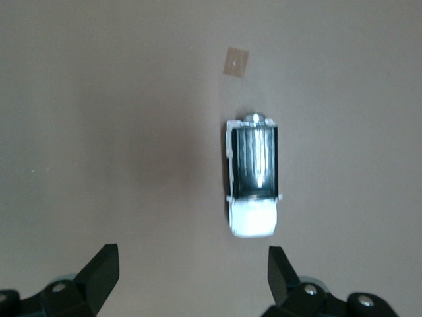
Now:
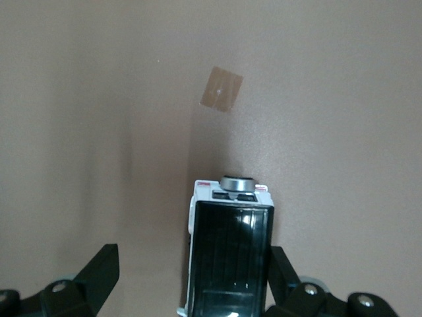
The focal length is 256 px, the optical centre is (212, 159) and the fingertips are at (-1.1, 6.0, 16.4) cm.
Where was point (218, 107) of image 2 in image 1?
[234, 74]
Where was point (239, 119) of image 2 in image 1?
[249, 81]
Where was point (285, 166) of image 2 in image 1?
[283, 108]
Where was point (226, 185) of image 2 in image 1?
[247, 119]
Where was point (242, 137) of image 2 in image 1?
[252, 93]
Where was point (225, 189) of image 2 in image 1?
[247, 121]
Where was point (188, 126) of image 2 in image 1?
[216, 89]
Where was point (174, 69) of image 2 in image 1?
[202, 52]
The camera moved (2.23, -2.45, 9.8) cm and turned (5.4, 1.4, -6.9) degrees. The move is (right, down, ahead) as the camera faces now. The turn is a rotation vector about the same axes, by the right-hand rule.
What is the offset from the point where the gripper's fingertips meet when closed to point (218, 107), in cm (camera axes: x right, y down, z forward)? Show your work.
Match in image 1: (234, 74)
Lens distortion: small
Without the rotation = (234, 74) rotated by (-5.4, -1.4, 6.9) degrees = (236, 103)
Shift in x = 236 - 218 = 18 px
Pixels from centre = 236 - 212 = 24 px
Depth = (focal length * move right - pixels from centre * move ahead) / shift = (256 * 2.23 - 24 * 9.8) / 18 = (570.88 - 235.2) / 18 = 335.68 / 18 = 18.6 cm
Right of the camera = (x - centre x) * depth / focal length = (218 - 212) * 18.6 / 256 = 0.4 cm
Down from the camera = (y - centre y) * depth / focal length = (107 - 159) * 18.6 / 256 = -3.8 cm
From the fingertips = (right, down, depth) - fingertips = (0.4, -3.8, 18.6) - (-1.1, 6.0, 16.4) = (1.5, -9.8, 2.2) cm
Would closing now pinch that exact spot? no
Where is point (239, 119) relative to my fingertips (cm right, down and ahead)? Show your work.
Match in image 1: (249, 81)
Lens distortion: small, but the point shifts too little to triangulate reliably
Estimated depth: about 18.3 cm
Right of the camera = (x - centre x) * depth / focal length = (239 - 212) * 18.3 / 256 = 1.9 cm
Down from the camera = (y - centre y) * depth / focal length = (119 - 159) * 18.3 / 256 = -2.9 cm
From the fingertips = (right, down, depth) - fingertips = (1.9, -2.9, 18.3) - (-1.1, 6.0, 16.4) = (3.0, -8.9, 1.9) cm
Would closing now pinch that exact spot? no
